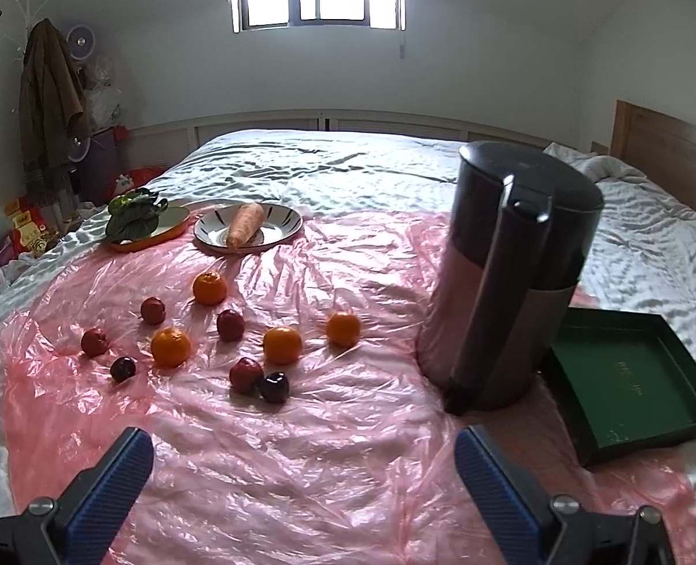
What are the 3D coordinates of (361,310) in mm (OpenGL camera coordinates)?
(17, -33, -428)

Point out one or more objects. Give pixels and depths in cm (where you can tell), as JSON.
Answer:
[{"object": "tall dark cylindrical appliance", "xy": [505, 279], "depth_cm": 19.9}, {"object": "green tray", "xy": [627, 383]}, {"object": "carrot", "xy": [246, 224], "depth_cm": 55.8}, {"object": "pink plastic sheet", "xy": [286, 487], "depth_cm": 22.2}]

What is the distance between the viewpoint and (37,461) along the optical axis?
0.194 meters

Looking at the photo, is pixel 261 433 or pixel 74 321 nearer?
pixel 261 433

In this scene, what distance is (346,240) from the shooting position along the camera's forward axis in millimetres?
569

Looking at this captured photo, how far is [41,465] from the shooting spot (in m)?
0.192

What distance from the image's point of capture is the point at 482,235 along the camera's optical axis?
10.17 inches

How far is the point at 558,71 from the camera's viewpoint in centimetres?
161.5

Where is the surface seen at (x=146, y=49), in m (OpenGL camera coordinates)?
(-1.163, 1.511, -1.599)

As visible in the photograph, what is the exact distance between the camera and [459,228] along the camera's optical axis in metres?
0.286

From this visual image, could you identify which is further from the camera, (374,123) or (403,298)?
(374,123)

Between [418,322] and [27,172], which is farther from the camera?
[27,172]

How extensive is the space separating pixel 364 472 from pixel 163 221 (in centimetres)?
59.2

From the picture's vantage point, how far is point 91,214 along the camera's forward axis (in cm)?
148.2

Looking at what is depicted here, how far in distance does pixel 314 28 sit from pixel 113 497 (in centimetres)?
217.8

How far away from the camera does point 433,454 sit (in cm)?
26.0

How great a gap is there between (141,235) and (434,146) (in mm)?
1142

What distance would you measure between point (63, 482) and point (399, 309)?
40.7cm
